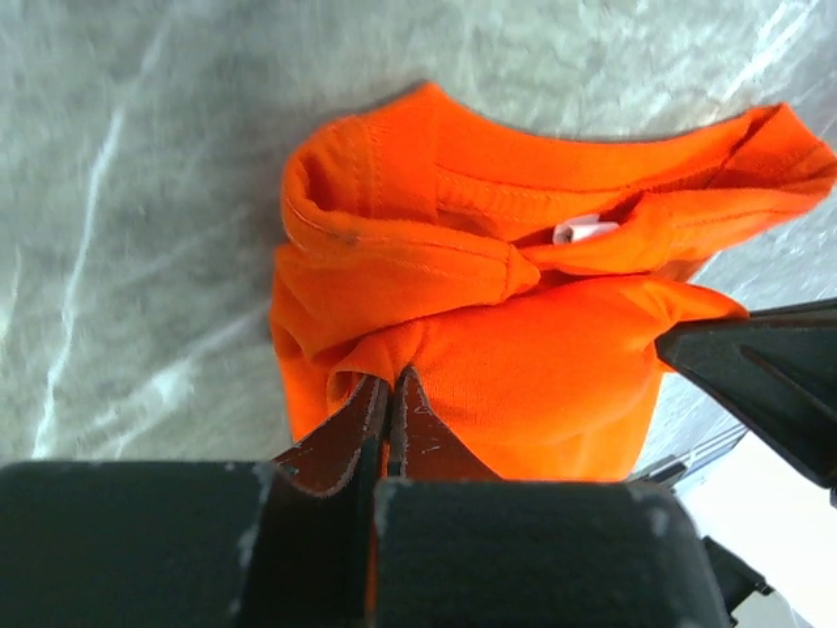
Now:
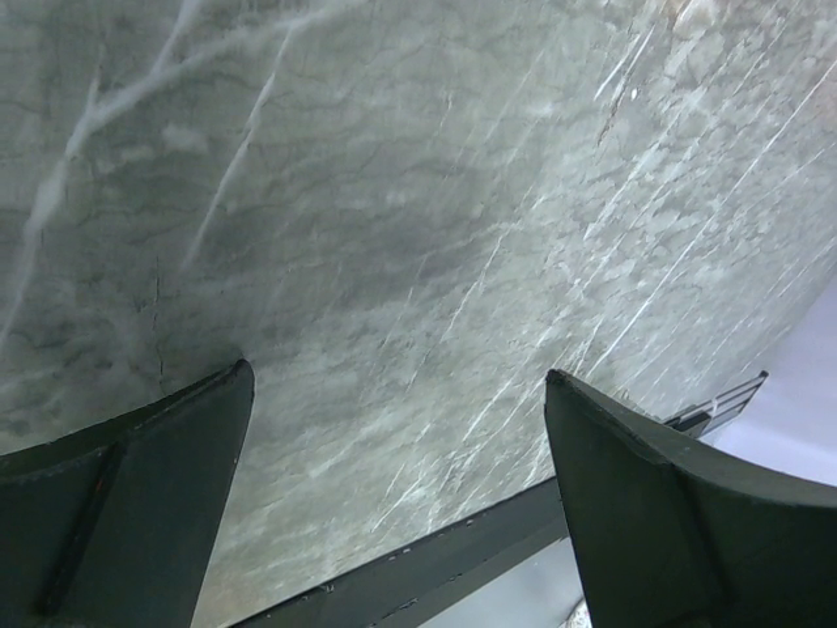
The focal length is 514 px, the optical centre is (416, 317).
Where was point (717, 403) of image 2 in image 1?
[694, 453]
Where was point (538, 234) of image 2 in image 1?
hidden
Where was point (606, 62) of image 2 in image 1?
hidden
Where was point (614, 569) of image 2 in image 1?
on the gripper
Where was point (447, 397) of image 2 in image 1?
hidden
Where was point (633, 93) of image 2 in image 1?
hidden
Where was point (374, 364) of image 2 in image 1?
hidden
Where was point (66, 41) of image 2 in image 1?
out of view
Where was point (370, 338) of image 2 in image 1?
hidden
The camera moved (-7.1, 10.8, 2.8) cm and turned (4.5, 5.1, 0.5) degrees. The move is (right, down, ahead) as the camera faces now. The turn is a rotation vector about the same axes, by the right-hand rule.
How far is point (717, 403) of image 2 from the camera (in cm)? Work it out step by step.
Same point in image 1: (694, 453)
Lens distortion: small
With the camera's turn undone = (694, 453) rotated by (-4.5, -5.1, -0.5) degrees = (644, 488)
Shift in y = 488 - 403 = 85 px
Pixels from centre = 488 - 317 = 171 px
Depth = (focal length * move down - pixels from centre * move ahead) / shift = (514 * 10.8 - 171 * 2.8) / 85 = (5551.2 - 478.8) / 85 = 5072.4 / 85 = 59.7 cm
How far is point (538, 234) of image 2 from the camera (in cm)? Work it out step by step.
Same point in image 1: hidden, so can't triangulate
Depth: about 20.0 cm
